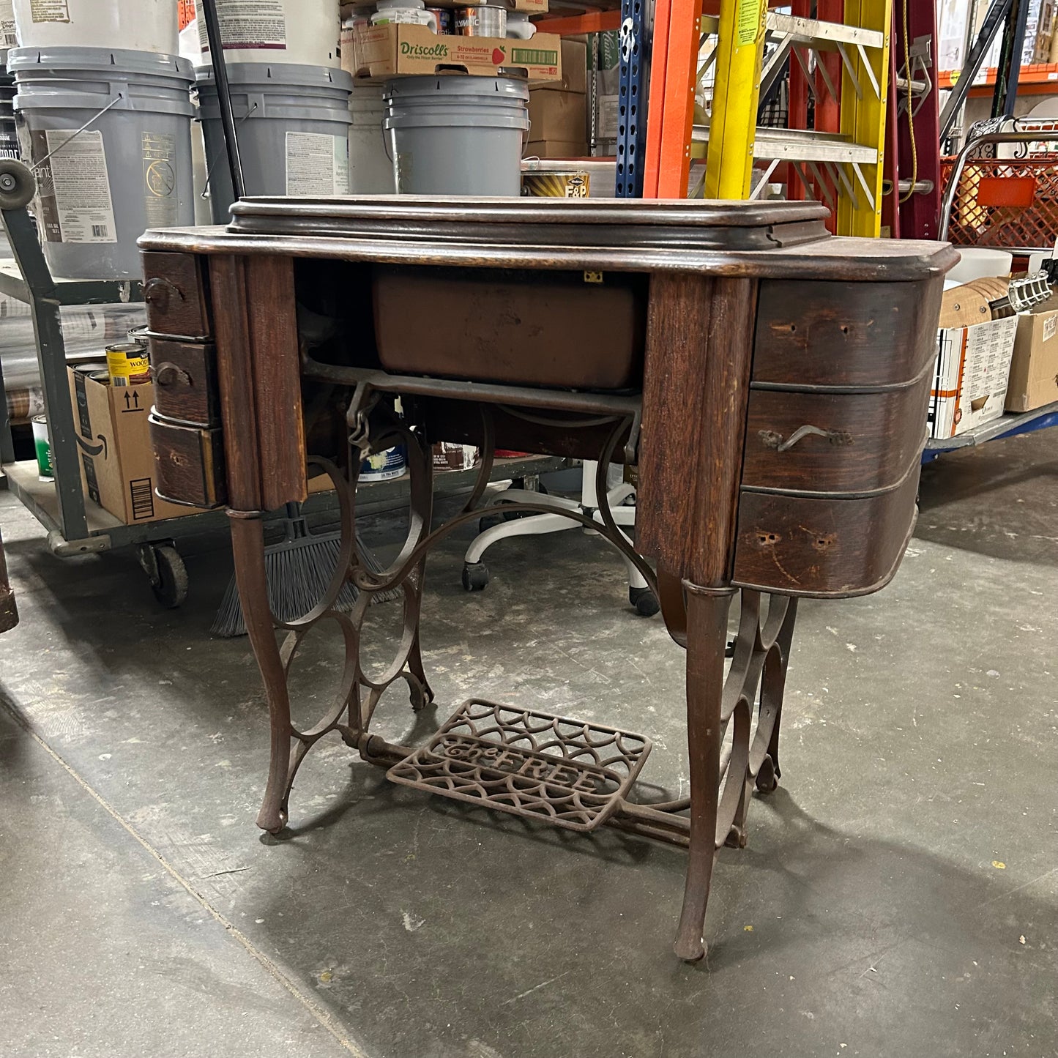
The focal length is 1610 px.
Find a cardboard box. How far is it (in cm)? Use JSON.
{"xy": [446, 53], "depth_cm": 299.2}
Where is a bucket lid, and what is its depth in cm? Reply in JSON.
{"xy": [99, 61], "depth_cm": 264.1}
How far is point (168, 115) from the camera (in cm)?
273.3
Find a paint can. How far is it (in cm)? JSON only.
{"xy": [556, 184], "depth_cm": 329.5}
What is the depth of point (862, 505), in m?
1.867
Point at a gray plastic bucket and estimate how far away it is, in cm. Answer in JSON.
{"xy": [105, 154], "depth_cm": 268.5}
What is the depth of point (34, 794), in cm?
237.6
